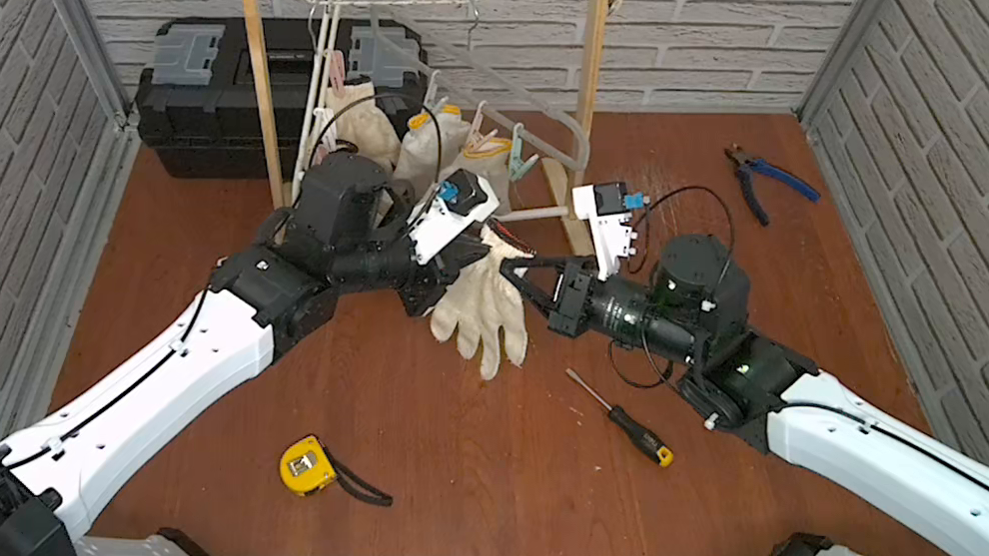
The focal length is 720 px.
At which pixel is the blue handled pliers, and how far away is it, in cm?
(747, 167), 114.7 cm
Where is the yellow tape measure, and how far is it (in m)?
(307, 464), 0.832 m
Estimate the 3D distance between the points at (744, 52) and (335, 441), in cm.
87.6
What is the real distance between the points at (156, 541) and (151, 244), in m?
0.497
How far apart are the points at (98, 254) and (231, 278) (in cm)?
59.3
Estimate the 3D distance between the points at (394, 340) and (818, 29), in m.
0.821
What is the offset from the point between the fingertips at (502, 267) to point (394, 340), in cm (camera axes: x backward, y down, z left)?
-22.3, 12.5, 12.2
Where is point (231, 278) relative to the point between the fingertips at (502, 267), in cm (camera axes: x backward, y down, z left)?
18.3, -1.3, 22.7
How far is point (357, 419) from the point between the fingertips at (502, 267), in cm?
31.0
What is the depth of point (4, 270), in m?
0.946
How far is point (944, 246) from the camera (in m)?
0.944
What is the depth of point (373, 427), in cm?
88.8
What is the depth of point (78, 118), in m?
1.151
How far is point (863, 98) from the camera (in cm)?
112.5
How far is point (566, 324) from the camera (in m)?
0.655
